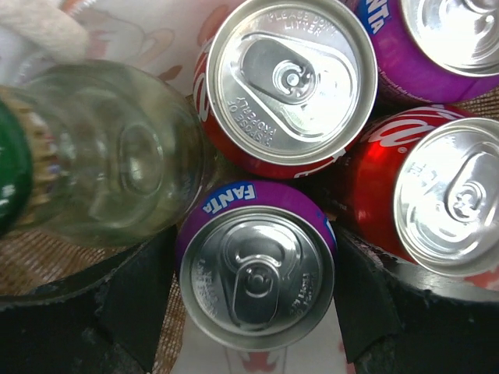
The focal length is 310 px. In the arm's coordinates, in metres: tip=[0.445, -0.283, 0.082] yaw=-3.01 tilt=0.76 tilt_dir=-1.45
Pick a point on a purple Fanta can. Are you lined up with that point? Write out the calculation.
Purple Fanta can: pixel (255, 248)
Going straight down, the gripper lands at: (249, 225)
Offset right in the picture ≈ 0.002 m
Offset up in the picture ≈ 0.005 m (measured in the arm's xy plane; from this camera angle, the point appears below the landing spot)
Picture right, in the arm's axes = (cos(yaw), sin(yaw)) = (cos(-3.01), sin(-3.01)) = (-0.991, -0.131)
Picture up, in the arm's axes = (-sin(yaw), cos(yaw)) = (0.131, -0.991)
Move = offset right × picture right + offset up × picture up = 0.002 × (-0.991, -0.131) + 0.005 × (0.131, -0.991) = (-0.001, -0.005) m
New position = tip + move = (0.445, -0.283) + (-0.001, -0.005) = (0.444, -0.288) m
Distance to move = √((-0.001)² + (-0.005)²) = 0.005 m
Lined up (within 0.02 m)? 0.005 < 0.02, so yes
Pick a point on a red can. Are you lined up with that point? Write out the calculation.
Red can: pixel (281, 61)
Going straight down, the gripper lands at: (249, 225)
Offset right in the picture ≈ 0.011 m
Offset up in the picture ≈ 0.064 m
Picture right, in the arm's axes = (cos(yaw), sin(yaw)) = (cos(-3.01), sin(-3.01)) = (-0.991, -0.131)
Picture up, in the arm's axes = (-sin(yaw), cos(yaw)) = (0.131, -0.991)
Move = offset right × picture right + offset up × picture up = 0.011 × (-0.991, -0.131) + 0.064 × (0.131, -0.991) = (-0.003, -0.065) m
New position = tip + move = (0.445, -0.283) + (-0.003, -0.065) = (0.442, -0.348) m
Distance to move = √((-0.003)² + (-0.065)²) = 0.065 m
Lined up (within 0.02 m)? 0.065 ≥ 0.02, so no
